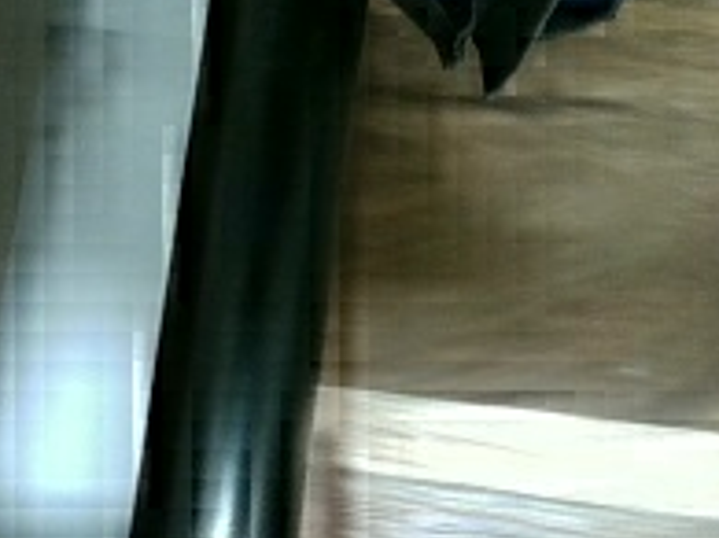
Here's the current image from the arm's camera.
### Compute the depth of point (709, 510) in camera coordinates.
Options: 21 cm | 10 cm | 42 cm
21 cm

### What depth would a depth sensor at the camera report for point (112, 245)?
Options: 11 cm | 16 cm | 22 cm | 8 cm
22 cm

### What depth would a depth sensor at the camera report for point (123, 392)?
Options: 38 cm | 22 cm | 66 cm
22 cm

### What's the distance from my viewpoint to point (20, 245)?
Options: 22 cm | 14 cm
22 cm

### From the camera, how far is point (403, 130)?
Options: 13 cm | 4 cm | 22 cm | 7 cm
22 cm

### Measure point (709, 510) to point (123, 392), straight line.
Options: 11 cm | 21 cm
11 cm

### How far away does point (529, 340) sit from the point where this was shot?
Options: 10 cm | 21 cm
21 cm

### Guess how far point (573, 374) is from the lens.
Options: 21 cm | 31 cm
21 cm

